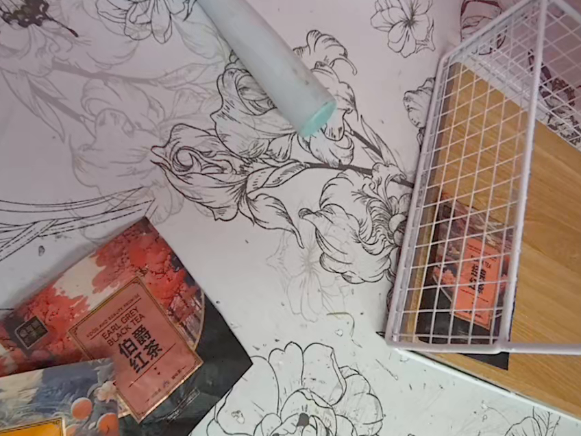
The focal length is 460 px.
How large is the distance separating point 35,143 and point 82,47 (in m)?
0.051

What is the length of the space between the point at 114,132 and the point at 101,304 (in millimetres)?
79

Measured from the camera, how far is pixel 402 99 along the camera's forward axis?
316mm

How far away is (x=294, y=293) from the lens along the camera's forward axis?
0.254 m

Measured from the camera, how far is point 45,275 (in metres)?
0.204

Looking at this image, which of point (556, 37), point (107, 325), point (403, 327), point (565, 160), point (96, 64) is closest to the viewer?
point (107, 325)

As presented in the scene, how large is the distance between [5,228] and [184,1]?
14.4 cm

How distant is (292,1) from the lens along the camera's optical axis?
0.291 metres

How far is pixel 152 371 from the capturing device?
8.18 inches

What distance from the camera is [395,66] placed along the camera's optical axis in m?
0.318

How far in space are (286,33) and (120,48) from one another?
0.324 ft

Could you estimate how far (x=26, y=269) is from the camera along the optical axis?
0.201 m

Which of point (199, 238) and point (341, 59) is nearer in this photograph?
point (199, 238)

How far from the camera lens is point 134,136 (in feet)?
0.763

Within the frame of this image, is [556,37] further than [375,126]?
Yes

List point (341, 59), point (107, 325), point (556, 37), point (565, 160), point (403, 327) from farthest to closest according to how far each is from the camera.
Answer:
point (556, 37) → point (565, 160) → point (341, 59) → point (403, 327) → point (107, 325)

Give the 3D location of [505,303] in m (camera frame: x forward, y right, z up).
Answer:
(0.211, 0.100, -0.037)

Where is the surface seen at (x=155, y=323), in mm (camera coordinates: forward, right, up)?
(213, -63, -47)

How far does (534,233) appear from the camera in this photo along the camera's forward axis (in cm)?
32.9

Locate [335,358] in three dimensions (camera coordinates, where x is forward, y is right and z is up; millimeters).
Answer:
(256, 25, -74)

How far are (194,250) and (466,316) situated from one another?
0.170 meters

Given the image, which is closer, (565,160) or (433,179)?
(433,179)

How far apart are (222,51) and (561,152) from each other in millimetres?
274
